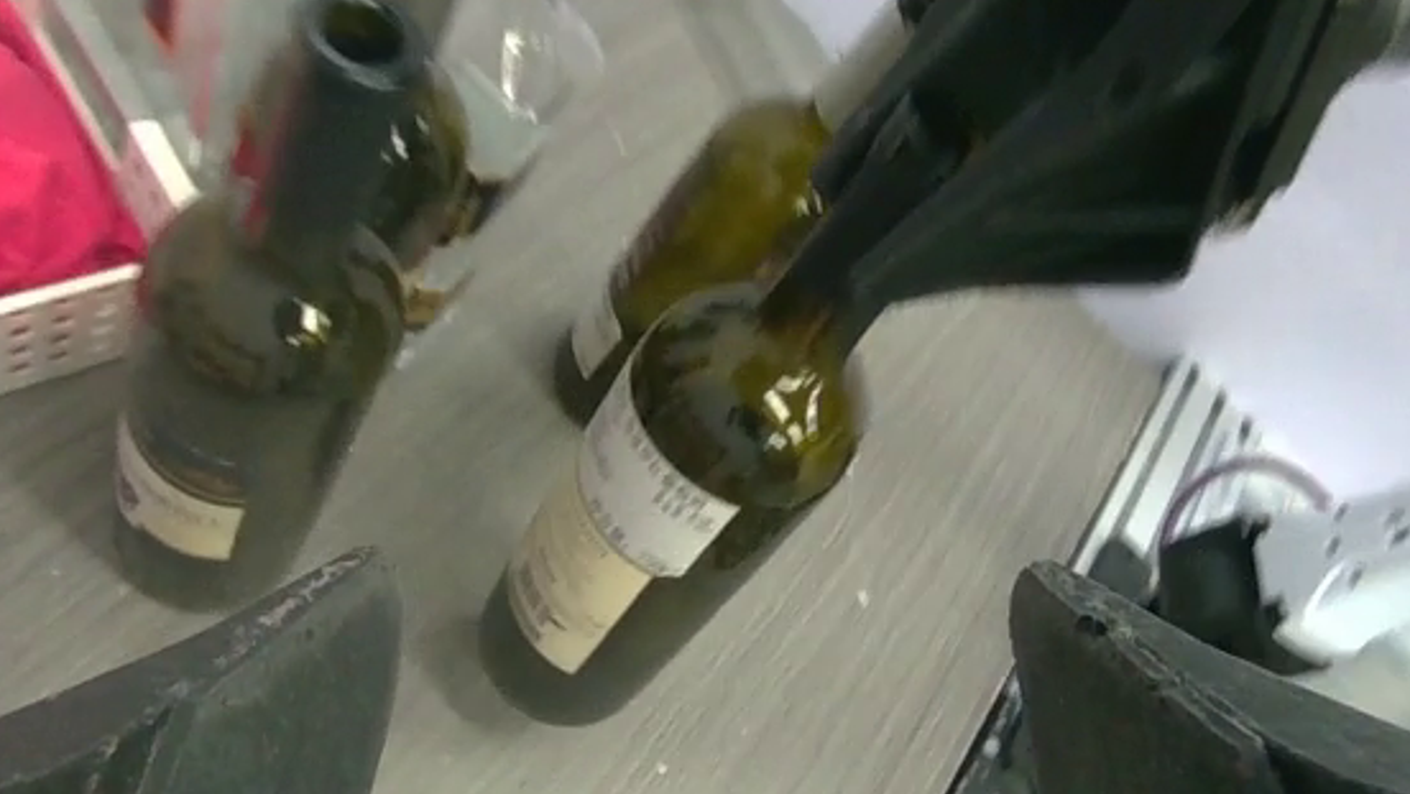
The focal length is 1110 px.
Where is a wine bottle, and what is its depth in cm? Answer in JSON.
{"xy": [724, 430], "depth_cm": 31.3}
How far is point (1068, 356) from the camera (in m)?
0.80
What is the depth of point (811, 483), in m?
0.33
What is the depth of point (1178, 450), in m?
0.80
